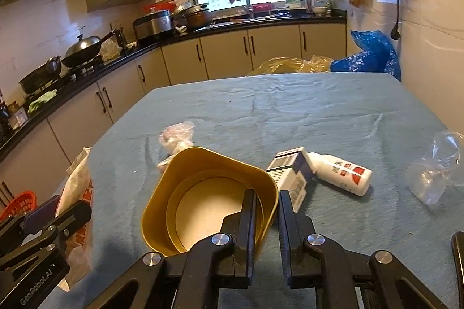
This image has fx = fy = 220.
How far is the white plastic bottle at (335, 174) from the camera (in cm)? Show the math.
Actual span ≈ 2.9 cm
Endpoints: (332, 184), (342, 159)
Apparent span = √((342 − 332)² + (184 − 159)²) = 27 px
Depth = focal length × actual span / apparent span = 220 × 2.9 / 27 = 23.6 cm
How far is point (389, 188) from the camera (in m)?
0.223
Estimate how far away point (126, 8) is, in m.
1.631
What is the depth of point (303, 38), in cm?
144.0
